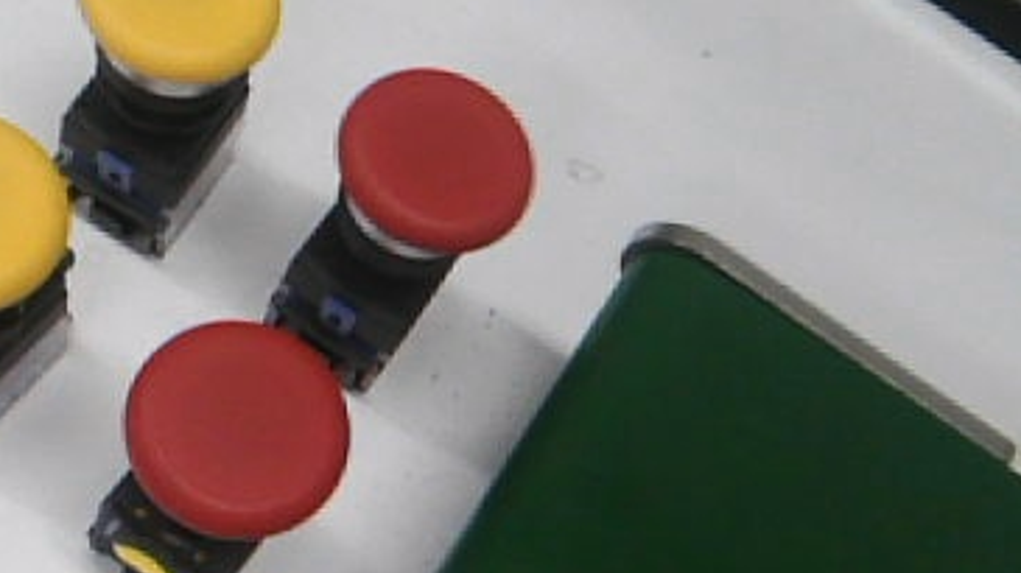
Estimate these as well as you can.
Measured side to side, is the red button at pixel x=236, y=429 larger than 0.082 m? True or false?
false
What distance is the red button at pixel x=236, y=429 from the camera at (m)?
approximately 0.233 m
